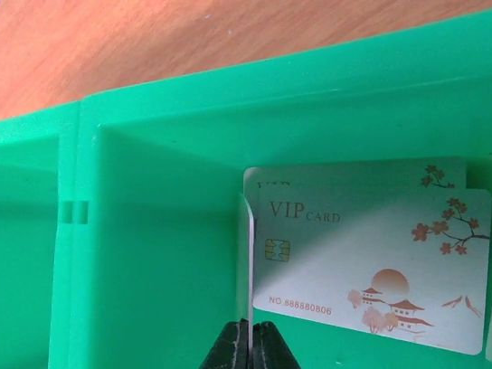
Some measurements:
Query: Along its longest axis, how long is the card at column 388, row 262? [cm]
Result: 8.4
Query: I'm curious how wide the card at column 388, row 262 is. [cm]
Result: 5.3
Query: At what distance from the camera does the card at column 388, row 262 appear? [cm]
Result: 12.8
